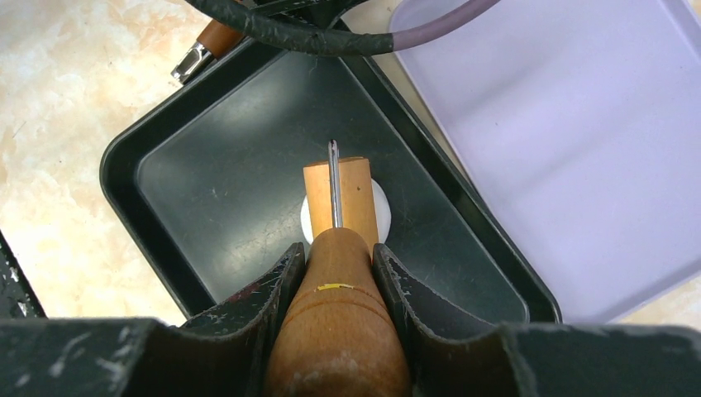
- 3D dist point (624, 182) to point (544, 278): 10 cm
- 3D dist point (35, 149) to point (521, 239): 43 cm
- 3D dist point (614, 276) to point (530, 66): 19 cm
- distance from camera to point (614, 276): 29 cm
